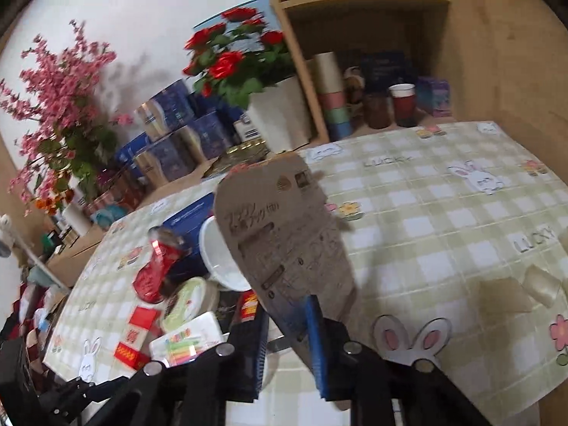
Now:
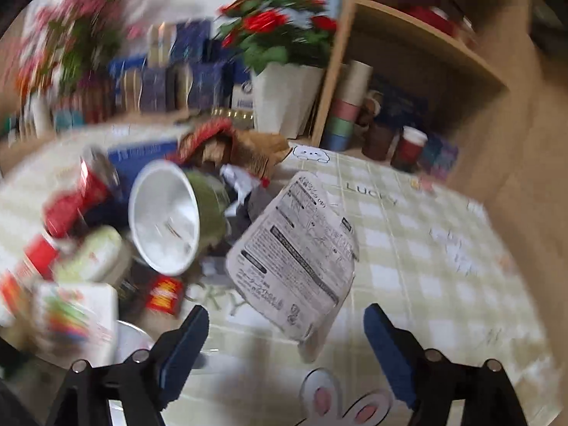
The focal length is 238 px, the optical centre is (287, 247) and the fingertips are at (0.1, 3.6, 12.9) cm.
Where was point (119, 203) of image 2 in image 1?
[191, 257]
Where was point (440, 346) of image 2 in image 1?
[483, 266]
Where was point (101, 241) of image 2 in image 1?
[189, 288]
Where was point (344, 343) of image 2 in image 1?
[396, 290]
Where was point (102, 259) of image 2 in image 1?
[195, 300]
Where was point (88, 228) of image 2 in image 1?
[173, 286]
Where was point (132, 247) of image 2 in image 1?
[215, 283]
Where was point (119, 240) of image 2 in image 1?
[203, 282]
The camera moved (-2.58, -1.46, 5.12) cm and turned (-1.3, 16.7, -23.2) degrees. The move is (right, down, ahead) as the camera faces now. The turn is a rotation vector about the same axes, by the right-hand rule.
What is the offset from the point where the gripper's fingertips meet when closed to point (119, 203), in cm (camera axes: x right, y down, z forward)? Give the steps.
In image 1: (191, 257)
Lens distortion: too large to triangulate
Depth by eye ≈ 19.4 cm
Right of the camera ≈ -17.1 cm
Down from the camera ≈ -4.4 cm
From the fingertips = (right, down, depth) − fingertips = (-17.1, -4.4, 19.4) − (0.1, 3.6, 12.9) = (-17.2, -8.0, 6.5) cm
Between the fingers? no
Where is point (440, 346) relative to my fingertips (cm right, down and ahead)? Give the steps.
In image 1: (483, 266)
Lens distortion: too large to triangulate
Depth by eye ≈ 17.6 cm
Right of the camera ≈ 14.5 cm
Down from the camera ≈ 9.4 cm
From the fingertips = (right, down, depth) − fingertips = (14.5, 9.4, 17.6) − (0.1, 3.6, 12.9) = (14.4, 5.8, 4.7) cm
Between the fingers? no
